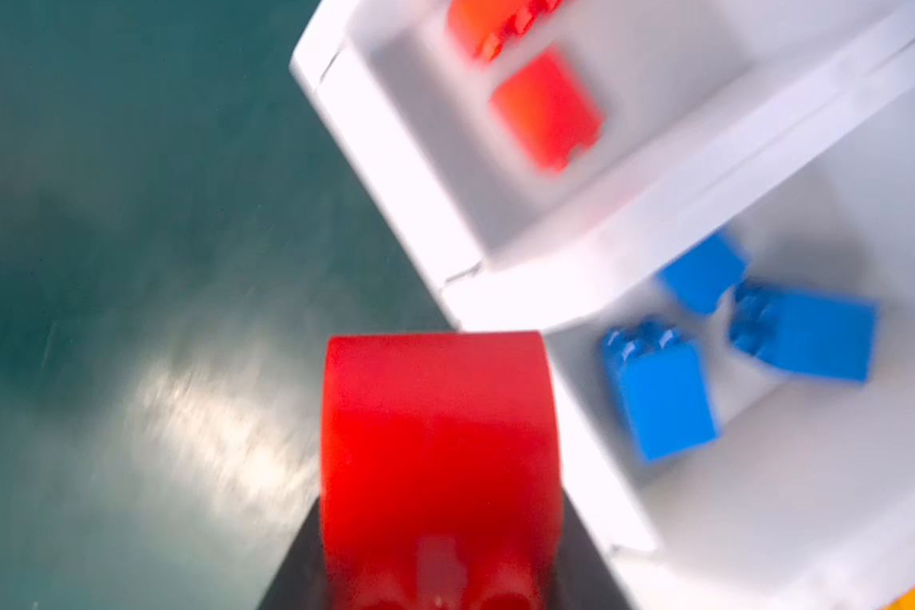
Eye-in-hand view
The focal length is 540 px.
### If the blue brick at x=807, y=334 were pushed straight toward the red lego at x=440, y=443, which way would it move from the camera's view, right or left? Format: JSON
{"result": "left"}

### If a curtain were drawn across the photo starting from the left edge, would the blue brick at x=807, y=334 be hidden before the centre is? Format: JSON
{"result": "no"}

